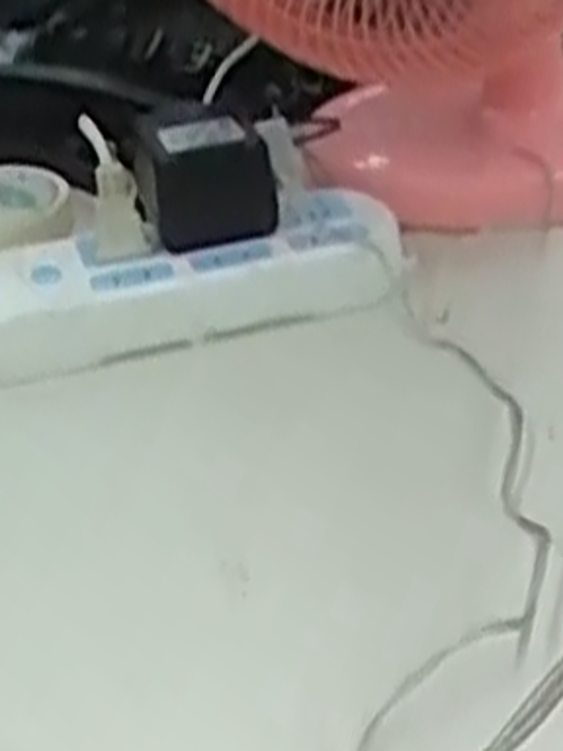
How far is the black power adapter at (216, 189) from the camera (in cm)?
61.1
